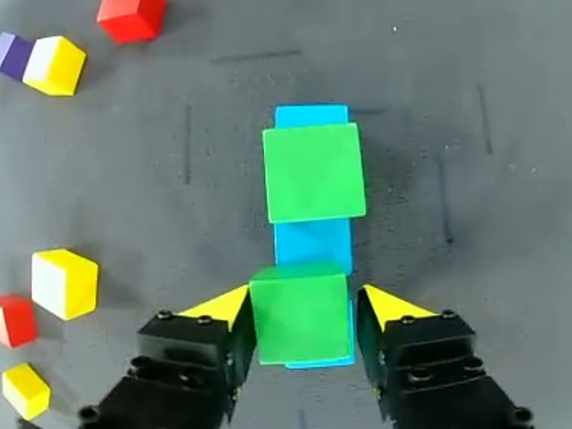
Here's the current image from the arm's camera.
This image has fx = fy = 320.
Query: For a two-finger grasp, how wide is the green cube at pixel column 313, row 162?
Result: 2.9 cm
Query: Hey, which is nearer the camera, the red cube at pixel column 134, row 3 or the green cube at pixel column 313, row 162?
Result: the green cube
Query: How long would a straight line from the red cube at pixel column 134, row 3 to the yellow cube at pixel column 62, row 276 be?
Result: 15.1 cm
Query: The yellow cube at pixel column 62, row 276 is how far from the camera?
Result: 11.9 cm
